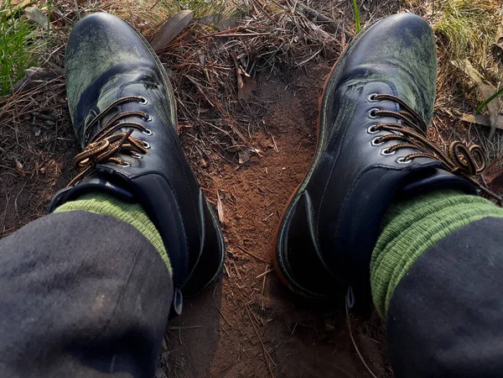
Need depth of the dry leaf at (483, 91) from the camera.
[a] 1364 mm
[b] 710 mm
b
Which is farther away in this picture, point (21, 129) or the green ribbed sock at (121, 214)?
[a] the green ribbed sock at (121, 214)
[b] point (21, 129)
b
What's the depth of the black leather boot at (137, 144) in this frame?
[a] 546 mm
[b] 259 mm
a
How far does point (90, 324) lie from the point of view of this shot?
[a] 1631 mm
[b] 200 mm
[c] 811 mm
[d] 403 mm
d
